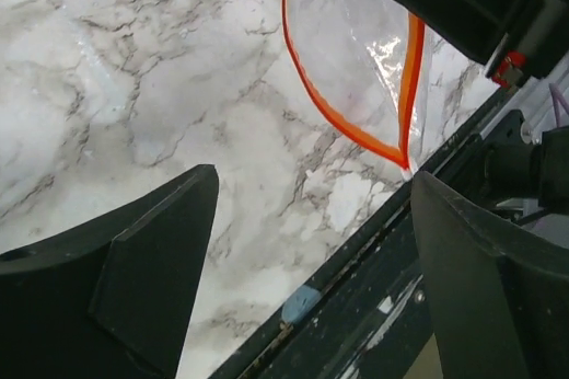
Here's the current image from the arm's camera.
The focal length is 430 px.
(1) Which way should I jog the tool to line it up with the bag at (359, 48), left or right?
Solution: right
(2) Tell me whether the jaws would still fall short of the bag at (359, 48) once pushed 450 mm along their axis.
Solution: no
